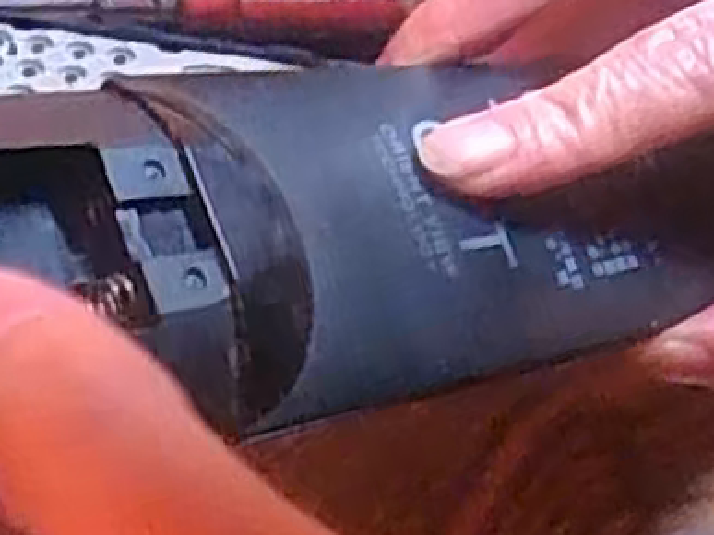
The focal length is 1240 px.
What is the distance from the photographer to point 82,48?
31.6 cm

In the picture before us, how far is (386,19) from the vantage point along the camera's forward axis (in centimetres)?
33.5

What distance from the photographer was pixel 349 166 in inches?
6.85

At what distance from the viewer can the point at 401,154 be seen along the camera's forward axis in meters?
0.179

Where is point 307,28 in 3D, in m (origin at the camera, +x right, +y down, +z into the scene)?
(-0.014, -0.064, 0.330)

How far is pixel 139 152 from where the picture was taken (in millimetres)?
145

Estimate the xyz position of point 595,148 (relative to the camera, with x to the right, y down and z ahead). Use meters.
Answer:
(0.033, -0.017, 0.181)

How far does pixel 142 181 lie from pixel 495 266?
0.058m

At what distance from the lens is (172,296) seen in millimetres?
139

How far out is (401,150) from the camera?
17.9 cm

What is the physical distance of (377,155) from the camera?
0.177m

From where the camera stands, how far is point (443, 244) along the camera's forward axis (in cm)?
17.5

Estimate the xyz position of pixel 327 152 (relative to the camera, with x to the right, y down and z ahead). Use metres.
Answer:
(-0.004, -0.016, 0.173)

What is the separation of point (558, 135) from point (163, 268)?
2.64 inches

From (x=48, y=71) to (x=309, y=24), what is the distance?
2.77 inches
